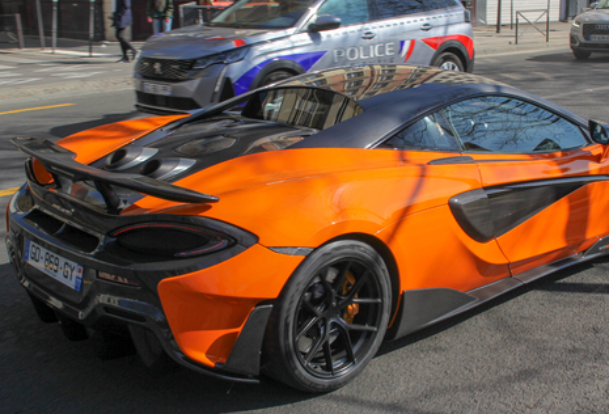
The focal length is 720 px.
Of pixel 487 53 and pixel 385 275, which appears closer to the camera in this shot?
pixel 385 275

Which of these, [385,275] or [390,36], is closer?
[385,275]

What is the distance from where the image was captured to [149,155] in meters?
3.61

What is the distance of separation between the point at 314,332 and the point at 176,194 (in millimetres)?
844

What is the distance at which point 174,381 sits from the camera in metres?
3.26

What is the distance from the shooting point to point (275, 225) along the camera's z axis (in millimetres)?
2824

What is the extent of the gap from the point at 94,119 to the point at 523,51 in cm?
1361

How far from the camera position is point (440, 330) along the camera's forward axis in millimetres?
3721

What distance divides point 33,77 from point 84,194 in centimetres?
1229

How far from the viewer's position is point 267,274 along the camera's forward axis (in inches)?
110

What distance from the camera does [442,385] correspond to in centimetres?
318

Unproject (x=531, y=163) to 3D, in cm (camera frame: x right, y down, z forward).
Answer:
(121, -23, 380)

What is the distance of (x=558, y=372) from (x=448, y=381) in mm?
517

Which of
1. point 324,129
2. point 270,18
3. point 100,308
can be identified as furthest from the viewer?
point 270,18

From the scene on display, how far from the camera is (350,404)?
10.0ft

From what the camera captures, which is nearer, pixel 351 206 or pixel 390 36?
pixel 351 206

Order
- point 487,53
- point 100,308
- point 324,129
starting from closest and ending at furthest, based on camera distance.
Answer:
point 100,308
point 324,129
point 487,53

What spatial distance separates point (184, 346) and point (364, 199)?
951 mm

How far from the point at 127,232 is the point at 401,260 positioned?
3.86ft

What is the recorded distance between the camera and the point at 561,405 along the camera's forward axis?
9.81 ft

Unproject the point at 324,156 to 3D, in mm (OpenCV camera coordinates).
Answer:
(88, -225, 3224)

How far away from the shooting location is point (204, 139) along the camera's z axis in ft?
12.3

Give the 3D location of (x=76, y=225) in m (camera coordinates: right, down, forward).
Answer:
(-0.93, 0.08, 3.03)
